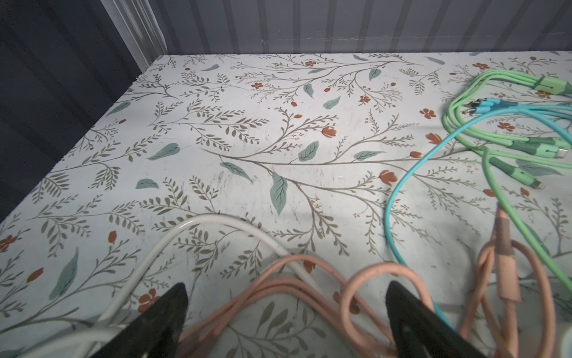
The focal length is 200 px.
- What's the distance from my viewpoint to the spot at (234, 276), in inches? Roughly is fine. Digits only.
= 5
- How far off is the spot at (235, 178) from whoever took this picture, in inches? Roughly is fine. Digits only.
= 7
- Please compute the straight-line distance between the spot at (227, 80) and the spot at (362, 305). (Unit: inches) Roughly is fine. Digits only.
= 11
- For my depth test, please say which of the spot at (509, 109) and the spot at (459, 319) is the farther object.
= spot at (509, 109)
